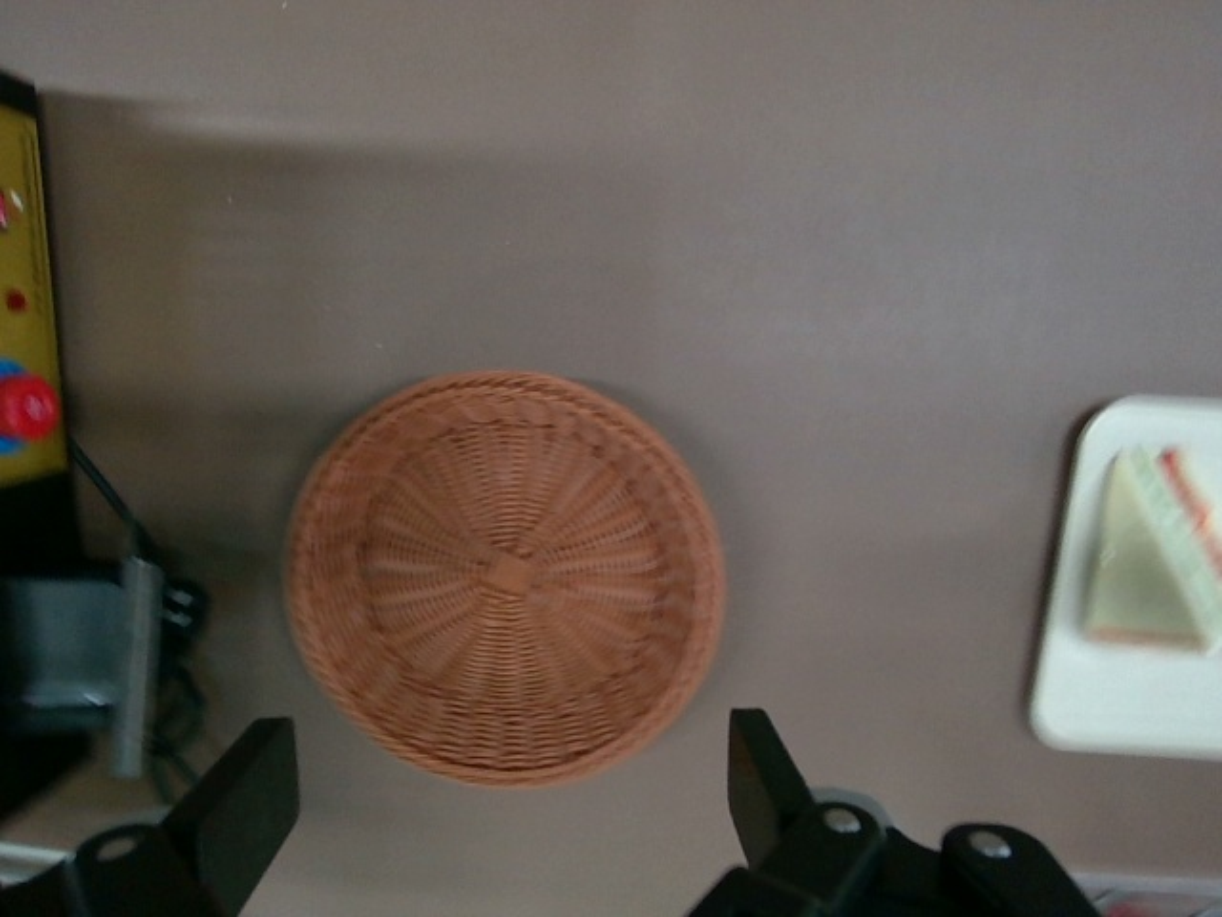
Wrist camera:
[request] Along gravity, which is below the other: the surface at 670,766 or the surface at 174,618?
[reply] the surface at 670,766
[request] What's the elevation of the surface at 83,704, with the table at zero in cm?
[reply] about 4.4 cm
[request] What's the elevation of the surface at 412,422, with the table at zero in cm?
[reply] about 3.9 cm
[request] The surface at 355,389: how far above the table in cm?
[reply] about 0.0 cm
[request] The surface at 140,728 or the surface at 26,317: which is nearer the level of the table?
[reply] the surface at 26,317
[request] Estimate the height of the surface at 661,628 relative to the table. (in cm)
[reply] about 2.6 cm
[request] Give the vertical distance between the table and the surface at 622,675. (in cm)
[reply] about 2.2 cm
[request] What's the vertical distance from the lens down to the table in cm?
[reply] about 52.5 cm
